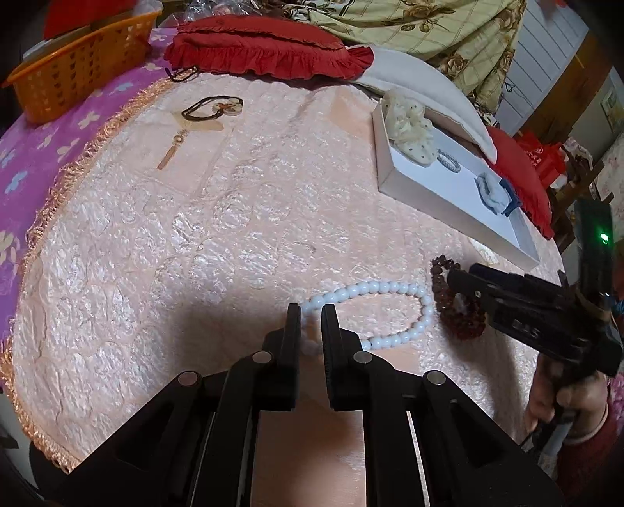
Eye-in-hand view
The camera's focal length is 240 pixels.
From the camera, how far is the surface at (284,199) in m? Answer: 0.189 m
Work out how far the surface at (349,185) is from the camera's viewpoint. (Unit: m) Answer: 0.223 m
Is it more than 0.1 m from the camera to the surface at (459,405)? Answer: nope
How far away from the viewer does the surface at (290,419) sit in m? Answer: 0.114 m
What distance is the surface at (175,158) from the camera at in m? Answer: 0.177 m
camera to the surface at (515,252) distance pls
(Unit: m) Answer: 0.255 m
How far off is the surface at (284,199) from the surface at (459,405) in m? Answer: 0.177 m
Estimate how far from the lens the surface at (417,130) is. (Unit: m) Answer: 0.292 m
